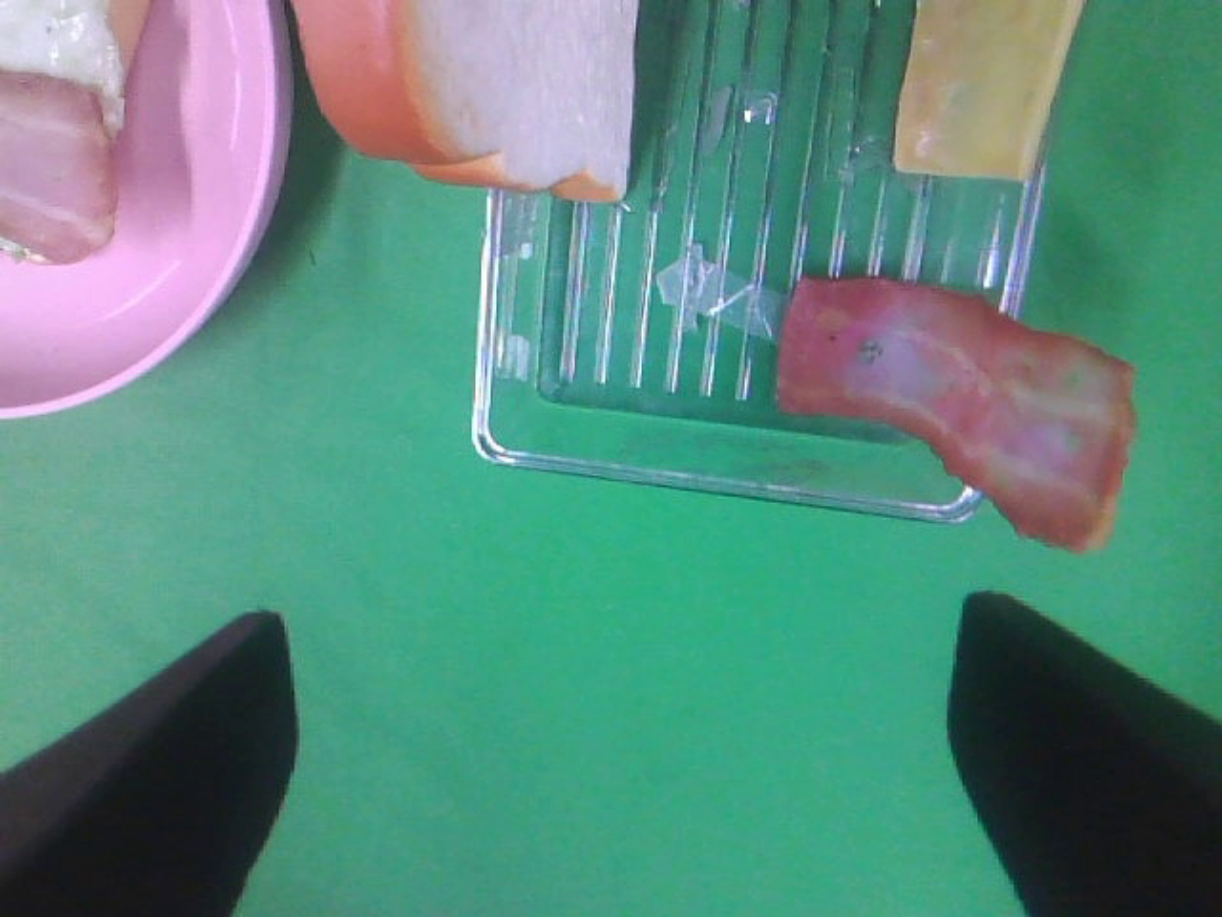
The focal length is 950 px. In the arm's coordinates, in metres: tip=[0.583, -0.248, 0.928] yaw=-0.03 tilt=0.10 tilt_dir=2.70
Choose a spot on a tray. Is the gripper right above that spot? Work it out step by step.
Tray: at (631, 316)
Going straight down, the gripper lands at: (653, 337)
Offset right in the image ≈ -0.007 m
Offset up in the image ≈ 0.007 m
Image right, in the arm's axes = (cos(yaw), sin(yaw)) = (cos(-0.03), sin(-0.03)) = (1.000, -0.030)
Image up, in the arm's axes = (-sin(yaw), cos(yaw)) = (0.030, 1.000)
Move = offset right × image right + offset up × image up = -0.007 × (1.000, -0.030) + 0.007 × (0.030, 1.000) = (-0.007, 0.007) m
Target = tip + move = (0.583, -0.248) + (-0.007, 0.007) = (0.576, -0.241) m
Length of the move = √((-0.007)² + 0.007²) = 0.010 m
Lined up (within 0.02 m)? 0.010 < 0.02, so yes
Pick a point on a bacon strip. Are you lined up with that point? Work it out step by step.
Bacon strip: at (1024, 409)
Going straight down, the gripper lands at: (653, 337)
Offset right in the image ≈ 0.087 m
Offset up in the image ≈ 0.003 m
Image right, in the arm's axes = (cos(yaw), sin(yaw)) = (cos(-0.03), sin(-0.03)) = (1.000, -0.030)
Image up, in the arm's axes = (-sin(yaw), cos(yaw)) = (0.030, 1.000)
Move = offset right × image right + offset up × image up = 0.087 × (1.000, -0.030) + 0.003 × (0.030, 1.000) = (0.087, 0.000) m
Target = tip + move = (0.583, -0.248) + (0.087, 0.000) = (0.670, -0.248) m
Length of the move = √(0.087² + 0.000²) = 0.087 m
Lined up (within 0.02 m)? 0.087 ≥ 0.02, so no
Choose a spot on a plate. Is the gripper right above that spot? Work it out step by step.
Plate: at (201, 148)
Going straight down, the gripper lands at: (653, 337)
Offset right in the image ≈ -0.140 m
Offset up in the image ≈ 0.053 m
Image right, in the arm's axes = (cos(yaw), sin(yaw)) = (cos(-0.03), sin(-0.03)) = (1.000, -0.030)
Image up, in the arm's axes = (-sin(yaw), cos(yaw)) = (0.030, 1.000)
Move = offset right × image right + offset up × image up = -0.140 × (1.000, -0.030) + 0.053 × (0.030, 1.000) = (-0.138, 0.057) m
Target = tip + move = (0.583, -0.248) + (-0.138, 0.057) = (0.445, -0.191) m
Length of the move = √((-0.138)² + 0.057²) = 0.149 m
Lined up (within 0.02 m)? 0.149 ≥ 0.02, so no
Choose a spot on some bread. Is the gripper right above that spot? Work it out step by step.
Bread: at (503, 94)
Going straight down, the gripper lands at: (653, 337)
Offset right in the image ≈ -0.029 m
Offset up in the image ≈ 0.069 m
Image right, in the arm's axes = (cos(yaw), sin(yaw)) = (cos(-0.03), sin(-0.03)) = (1.000, -0.030)
Image up, in the arm's axes = (-sin(yaw), cos(yaw)) = (0.030, 1.000)
Move = offset right × image right + offset up × image up = -0.029 × (1.000, -0.030) + 0.069 × (0.030, 1.000) = (-0.027, 0.070) m
Target = tip + move = (0.583, -0.248) + (-0.027, 0.070) = (0.556, -0.178) m
Length of the move = √((-0.027)² + 0.070²) = 0.075 m
Lined up (within 0.02 m)? 0.075 ≥ 0.02, so no
